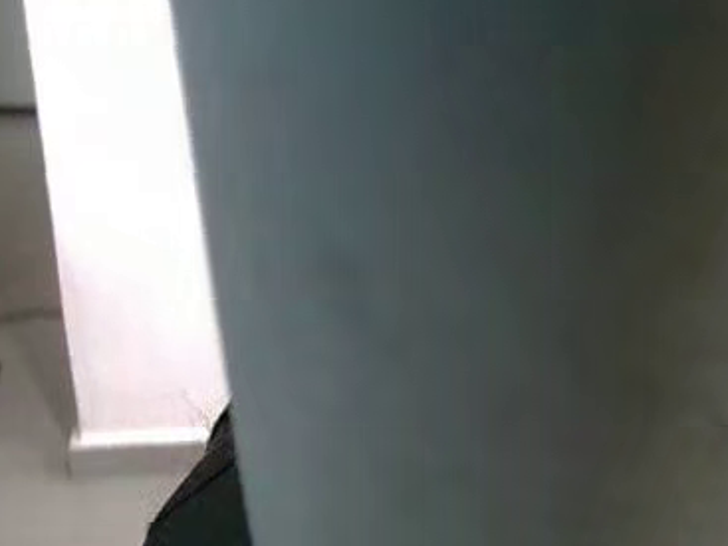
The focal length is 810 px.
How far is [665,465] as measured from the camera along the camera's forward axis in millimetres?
47

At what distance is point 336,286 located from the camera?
4.9 centimetres

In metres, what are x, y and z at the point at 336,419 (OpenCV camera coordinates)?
(-0.002, 0.010, 0.054)

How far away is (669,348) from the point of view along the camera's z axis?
1.74 inches

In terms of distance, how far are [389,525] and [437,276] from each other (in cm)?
1.9

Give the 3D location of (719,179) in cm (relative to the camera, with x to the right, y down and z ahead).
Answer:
(1.8, -0.5, 4.0)

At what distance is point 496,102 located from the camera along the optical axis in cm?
4.1

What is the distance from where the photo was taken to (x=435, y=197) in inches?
1.74

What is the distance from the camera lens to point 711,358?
0.144 ft

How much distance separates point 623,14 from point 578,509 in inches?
1.16

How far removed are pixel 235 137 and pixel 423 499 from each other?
0.03m

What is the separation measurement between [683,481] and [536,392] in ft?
0.04

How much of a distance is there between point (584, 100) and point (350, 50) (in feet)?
0.04

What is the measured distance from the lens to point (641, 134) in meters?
0.04

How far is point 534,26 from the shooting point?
0.128 ft

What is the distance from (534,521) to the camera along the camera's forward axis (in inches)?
1.99

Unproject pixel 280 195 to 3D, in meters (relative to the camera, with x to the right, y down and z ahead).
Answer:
(-0.005, -0.005, 0.049)
